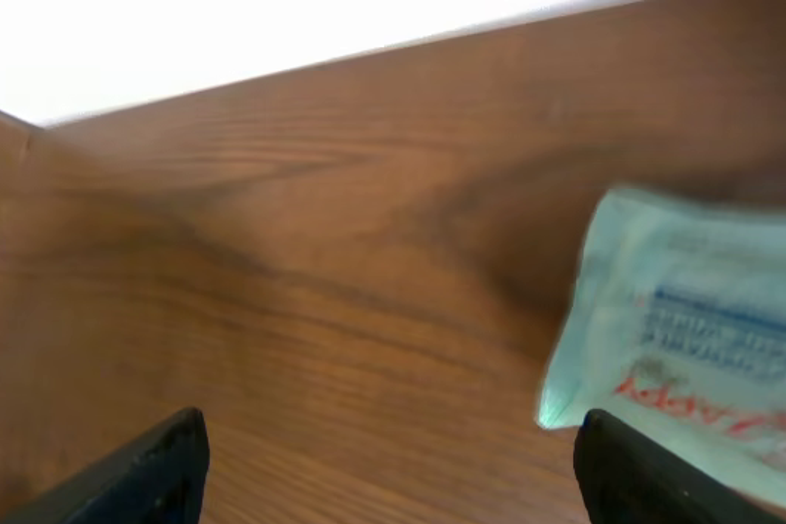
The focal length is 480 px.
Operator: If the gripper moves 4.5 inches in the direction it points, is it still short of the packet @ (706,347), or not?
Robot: No
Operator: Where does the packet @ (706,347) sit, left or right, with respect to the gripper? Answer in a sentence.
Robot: Relative to the gripper, the packet @ (706,347) is on the right.
